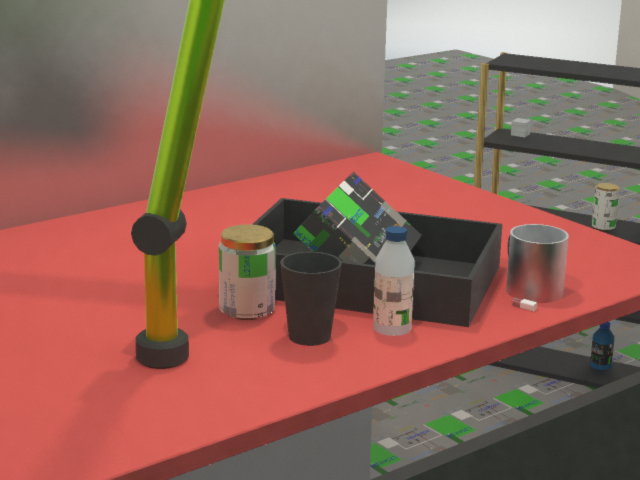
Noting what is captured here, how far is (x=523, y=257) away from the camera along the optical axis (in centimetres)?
194.4

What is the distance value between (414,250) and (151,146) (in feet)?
1.834

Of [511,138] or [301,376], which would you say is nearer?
[301,376]

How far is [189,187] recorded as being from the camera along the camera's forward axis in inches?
96.27

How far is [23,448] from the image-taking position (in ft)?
4.958

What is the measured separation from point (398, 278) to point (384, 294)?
0.107 feet

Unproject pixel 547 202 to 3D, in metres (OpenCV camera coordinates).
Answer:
(0.938, -0.155, 5.268)

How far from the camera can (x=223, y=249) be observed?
1.853 metres

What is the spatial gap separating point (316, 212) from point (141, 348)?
0.361 metres

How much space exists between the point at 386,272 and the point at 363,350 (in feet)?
0.377

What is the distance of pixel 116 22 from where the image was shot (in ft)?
7.371

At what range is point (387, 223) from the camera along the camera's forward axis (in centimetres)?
203.7

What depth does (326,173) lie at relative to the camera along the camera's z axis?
2571 millimetres

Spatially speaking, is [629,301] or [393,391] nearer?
[393,391]

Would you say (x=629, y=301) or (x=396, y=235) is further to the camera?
(x=629, y=301)

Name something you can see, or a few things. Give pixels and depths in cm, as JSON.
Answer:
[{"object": "jar", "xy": [247, 272], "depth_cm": 184.4}, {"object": "mug", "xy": [536, 262], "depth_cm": 193.7}]

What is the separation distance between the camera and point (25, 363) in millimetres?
1726

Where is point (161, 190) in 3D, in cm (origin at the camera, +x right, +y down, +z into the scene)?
(-20.4, -6.4, 164.1)
